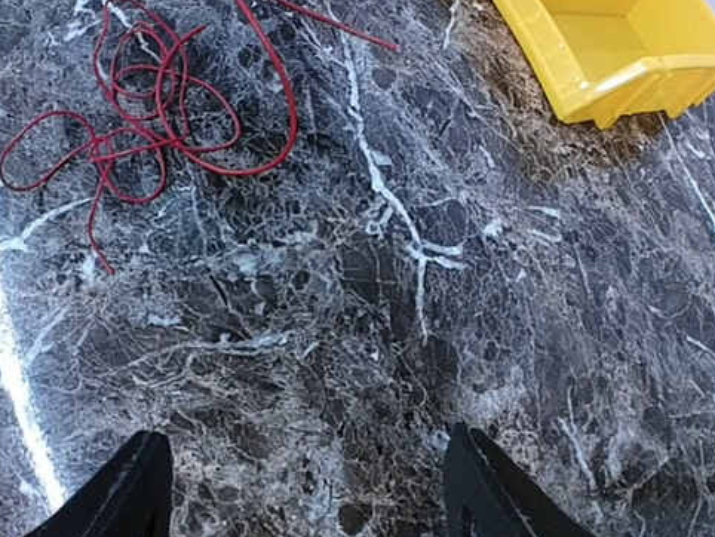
Is it a move to the right to line the TCP up with the yellow bin seen at [619, 34]? Answer yes or no.
yes
how far forward along the gripper's axis is the yellow bin seen at [619, 34] relative to the finger tips
In centimetres, please.
32.9 cm or so.
Wrist camera view: which way, up or down, to aim the gripper at the yellow bin seen at [619, 34]?
Nudge it up.
